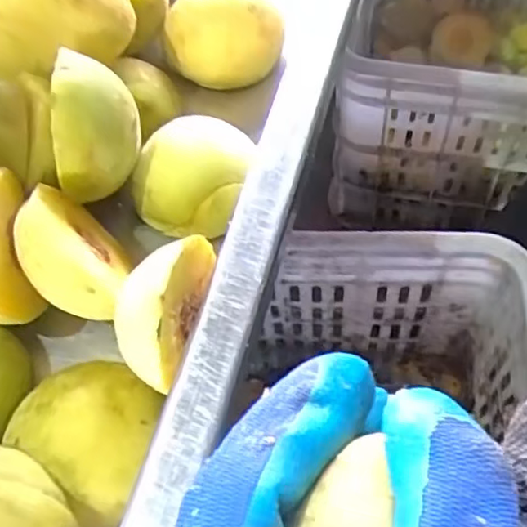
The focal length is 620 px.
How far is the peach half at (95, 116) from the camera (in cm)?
26.6
